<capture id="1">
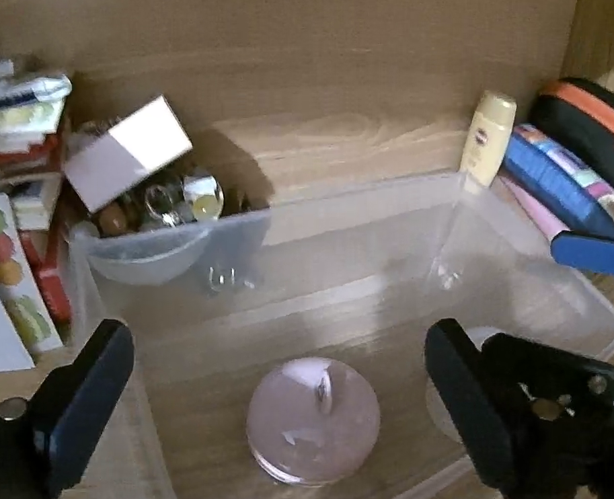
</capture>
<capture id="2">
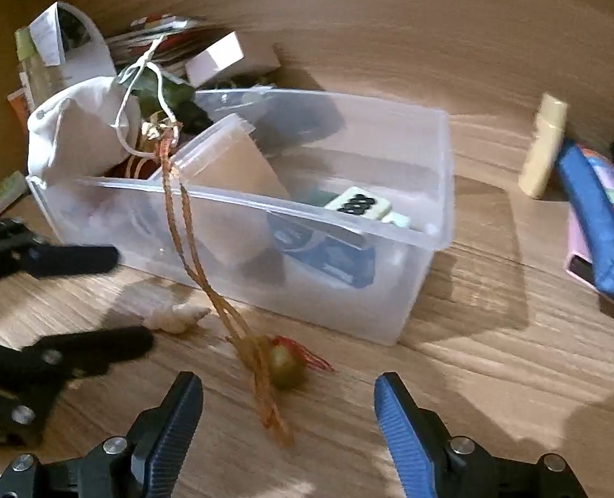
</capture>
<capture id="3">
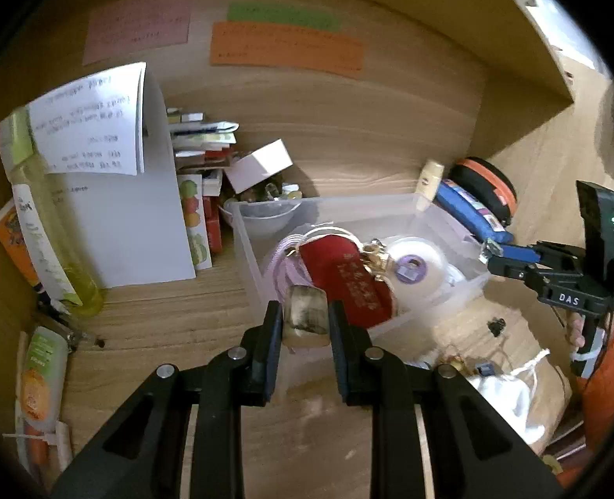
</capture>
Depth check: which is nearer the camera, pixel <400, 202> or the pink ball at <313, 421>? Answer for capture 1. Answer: the pink ball at <313, 421>
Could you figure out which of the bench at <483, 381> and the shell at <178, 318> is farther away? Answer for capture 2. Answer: the shell
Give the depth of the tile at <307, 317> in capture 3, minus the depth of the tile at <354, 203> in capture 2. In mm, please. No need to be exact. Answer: -50 mm
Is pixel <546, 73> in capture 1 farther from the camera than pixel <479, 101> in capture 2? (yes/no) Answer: yes
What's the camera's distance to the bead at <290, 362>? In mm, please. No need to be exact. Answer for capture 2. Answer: about 140 mm
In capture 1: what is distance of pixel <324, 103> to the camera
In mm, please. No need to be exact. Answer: about 316 mm
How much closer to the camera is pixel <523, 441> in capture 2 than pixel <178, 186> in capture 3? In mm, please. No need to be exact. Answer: 78 mm
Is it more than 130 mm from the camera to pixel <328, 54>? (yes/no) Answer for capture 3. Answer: yes
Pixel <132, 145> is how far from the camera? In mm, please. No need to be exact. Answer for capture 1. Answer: about 205 mm
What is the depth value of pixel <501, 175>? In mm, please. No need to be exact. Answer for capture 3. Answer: about 324 mm
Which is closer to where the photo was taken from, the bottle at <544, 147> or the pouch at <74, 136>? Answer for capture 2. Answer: the pouch
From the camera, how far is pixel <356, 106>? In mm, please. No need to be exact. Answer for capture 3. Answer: about 305 mm
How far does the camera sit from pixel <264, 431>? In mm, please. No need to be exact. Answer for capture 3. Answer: about 138 mm
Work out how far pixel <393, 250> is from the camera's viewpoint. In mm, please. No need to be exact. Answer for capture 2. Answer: about 118 mm
